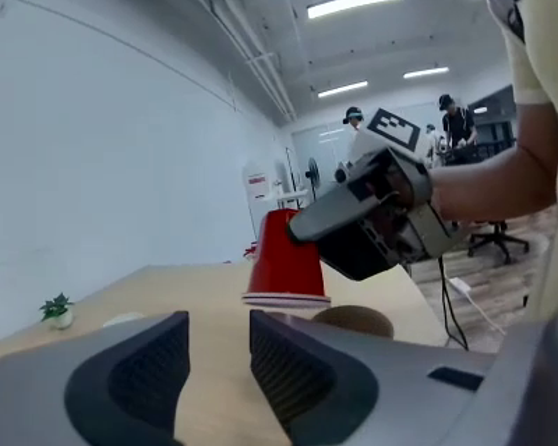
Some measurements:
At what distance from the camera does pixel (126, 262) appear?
Around 791 millimetres.
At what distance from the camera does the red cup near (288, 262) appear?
Around 155 millimetres.
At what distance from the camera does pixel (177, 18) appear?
Around 1441 millimetres.
